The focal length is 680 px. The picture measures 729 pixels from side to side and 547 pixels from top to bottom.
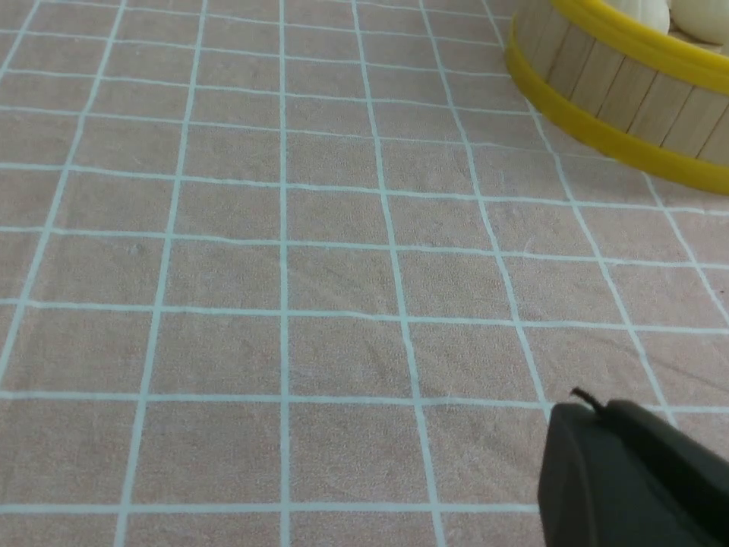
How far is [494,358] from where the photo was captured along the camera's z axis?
26.8 cm

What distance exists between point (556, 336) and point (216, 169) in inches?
6.65

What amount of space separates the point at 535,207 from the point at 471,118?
7.5 cm

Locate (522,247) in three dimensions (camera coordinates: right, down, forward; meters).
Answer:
(0.072, -0.012, 0.316)

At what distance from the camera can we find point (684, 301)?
0.307 metres

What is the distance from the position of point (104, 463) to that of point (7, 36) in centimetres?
27.2

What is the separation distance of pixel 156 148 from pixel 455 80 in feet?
0.608

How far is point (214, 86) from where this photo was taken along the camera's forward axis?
1.208 feet

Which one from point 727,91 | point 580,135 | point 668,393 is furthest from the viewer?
point 580,135

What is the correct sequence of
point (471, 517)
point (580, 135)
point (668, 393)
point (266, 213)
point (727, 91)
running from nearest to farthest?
point (471, 517), point (668, 393), point (266, 213), point (727, 91), point (580, 135)

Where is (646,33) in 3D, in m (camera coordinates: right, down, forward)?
(0.136, -0.116, 0.342)

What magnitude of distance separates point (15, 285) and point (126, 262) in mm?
41

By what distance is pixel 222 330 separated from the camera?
0.255 metres

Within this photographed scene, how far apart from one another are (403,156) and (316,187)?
5.4 cm

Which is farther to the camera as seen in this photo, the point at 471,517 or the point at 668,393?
the point at 668,393

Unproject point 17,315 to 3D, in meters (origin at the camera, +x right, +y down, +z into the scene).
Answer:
(-0.126, 0.015, 0.244)

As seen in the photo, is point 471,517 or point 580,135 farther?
point 580,135

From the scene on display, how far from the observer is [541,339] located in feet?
0.912

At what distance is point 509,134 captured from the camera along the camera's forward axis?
380 mm

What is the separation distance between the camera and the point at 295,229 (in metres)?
0.300

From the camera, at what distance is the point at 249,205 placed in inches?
12.05

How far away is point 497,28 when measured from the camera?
47.1 centimetres

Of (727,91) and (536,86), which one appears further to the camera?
(536,86)
